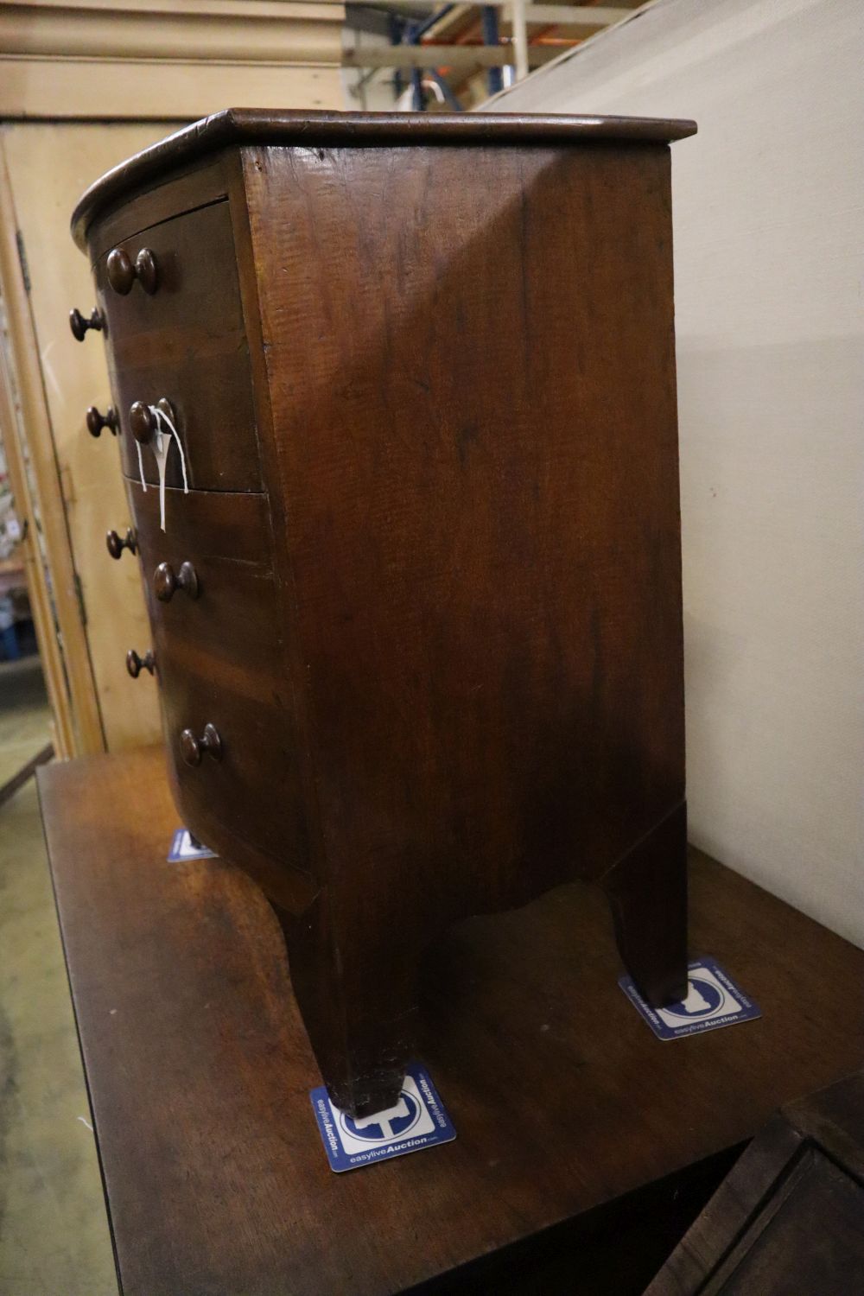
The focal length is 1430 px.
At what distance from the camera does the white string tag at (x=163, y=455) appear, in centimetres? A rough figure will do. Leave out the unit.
103
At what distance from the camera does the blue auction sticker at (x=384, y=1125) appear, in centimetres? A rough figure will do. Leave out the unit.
104
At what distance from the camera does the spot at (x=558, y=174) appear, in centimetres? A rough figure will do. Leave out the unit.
95
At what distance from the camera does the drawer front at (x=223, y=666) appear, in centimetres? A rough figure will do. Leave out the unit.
103
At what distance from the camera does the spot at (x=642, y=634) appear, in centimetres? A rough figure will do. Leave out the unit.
105
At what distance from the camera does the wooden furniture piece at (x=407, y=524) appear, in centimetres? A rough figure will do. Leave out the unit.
94
